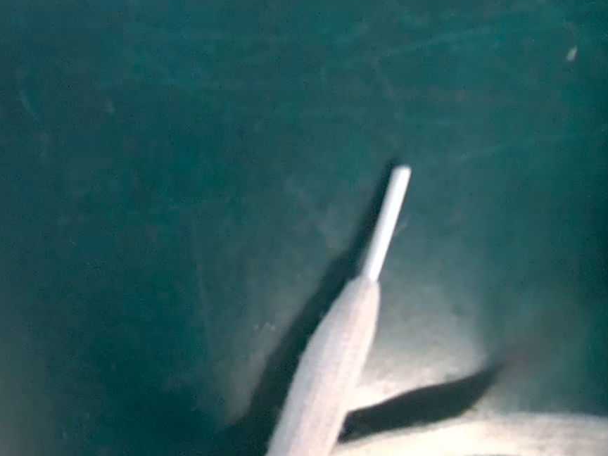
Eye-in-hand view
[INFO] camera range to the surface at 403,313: 0.091 m
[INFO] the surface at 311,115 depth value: 0.081 m
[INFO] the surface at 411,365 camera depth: 0.093 m
